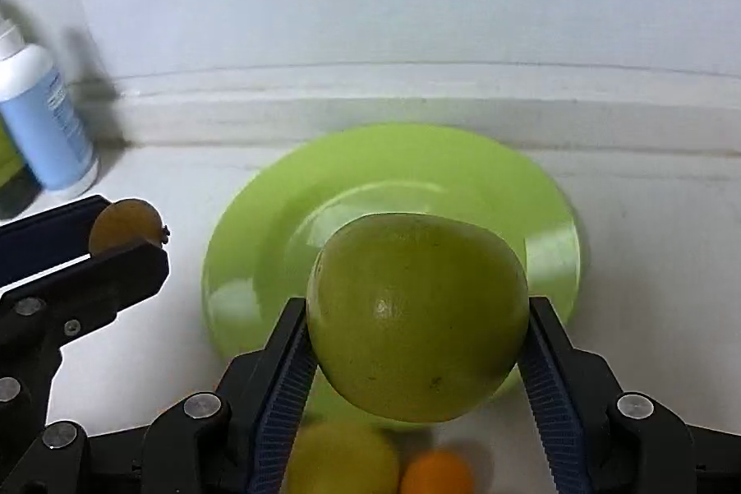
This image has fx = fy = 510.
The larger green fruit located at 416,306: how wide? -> 45 mm.
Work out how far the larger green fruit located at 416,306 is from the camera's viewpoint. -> 91 mm.
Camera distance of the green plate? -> 299 mm.
